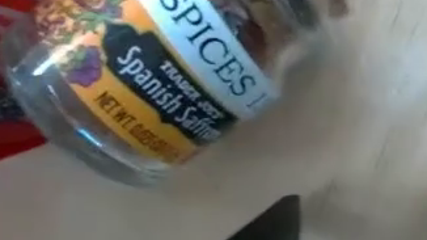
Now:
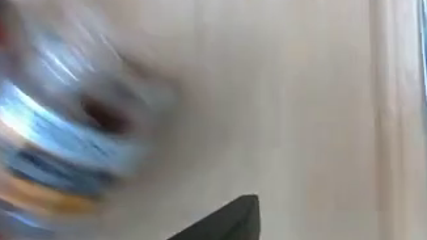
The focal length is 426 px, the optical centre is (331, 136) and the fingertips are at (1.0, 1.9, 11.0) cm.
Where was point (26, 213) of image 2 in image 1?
[98, 126]
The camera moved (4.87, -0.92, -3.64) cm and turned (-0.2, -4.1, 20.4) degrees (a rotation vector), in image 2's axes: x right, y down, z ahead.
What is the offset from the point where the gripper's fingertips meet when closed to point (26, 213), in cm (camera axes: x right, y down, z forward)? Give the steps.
Match in image 1: (98, 126)
Lens distortion: small
Corrected for the turn = (98, 126) rotated by (0.2, 4.1, -20.4) degrees = (146, 199)
Shift in x = 146 - 26 = 120 px
Pixels from centre = 146 - 331 = -185 px
Depth = (focal length · move right - pixels from centre · move ahead) / shift = (426 · 4.87 - (-185) · (-3.64)) / 120 = (2074.62 - 673.4) / 120 = 1401.22 / 120 = 11.7 cm
Right of the camera = (x - centre x) · depth / focal length = (26 - 331) · 11.7 / 426 = -8.4 cm
Down from the camera = (y - centre y) · depth / focal length = (213 - 136) · 11.7 / 426 = 2.1 cm
From the fingertips = (right, down, depth) - fingertips = (-8.4, 2.1, 11.7) - (1.0, 1.9, 11.0) = (-9.4, 0.2, 0.7) cm
Would closing now pinch that exact spot? no
